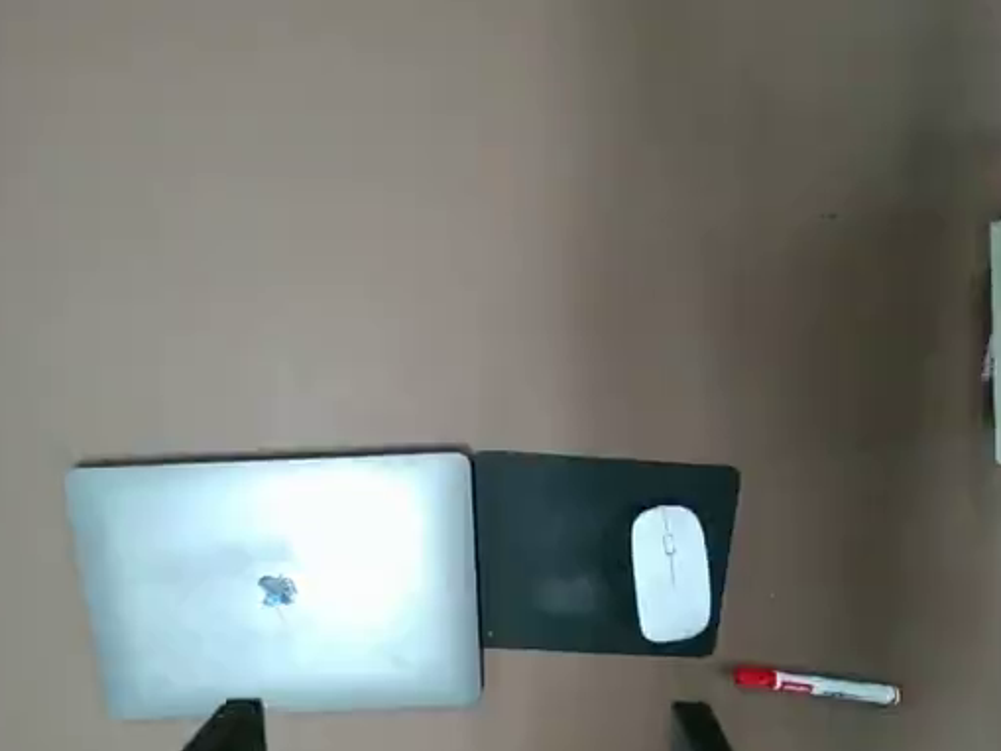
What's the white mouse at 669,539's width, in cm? Probably around 5.8 cm.
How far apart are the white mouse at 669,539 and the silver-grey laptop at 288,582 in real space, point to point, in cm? Close to 29.7 cm.
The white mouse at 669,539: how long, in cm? That's around 11.1 cm.
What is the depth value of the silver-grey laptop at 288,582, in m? Somewhere near 0.595 m.
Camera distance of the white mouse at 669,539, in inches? That's 22.9 in.
